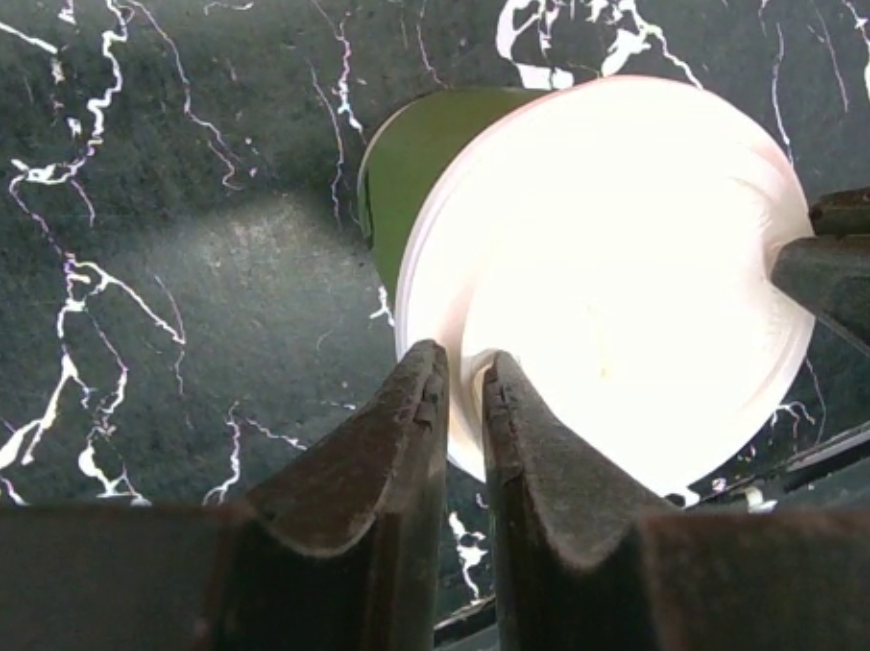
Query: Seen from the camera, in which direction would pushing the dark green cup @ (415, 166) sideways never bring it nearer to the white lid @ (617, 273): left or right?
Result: Left.
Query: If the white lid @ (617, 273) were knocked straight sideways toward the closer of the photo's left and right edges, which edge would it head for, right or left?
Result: Right.
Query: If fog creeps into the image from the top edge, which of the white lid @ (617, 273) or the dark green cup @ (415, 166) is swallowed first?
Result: The dark green cup.
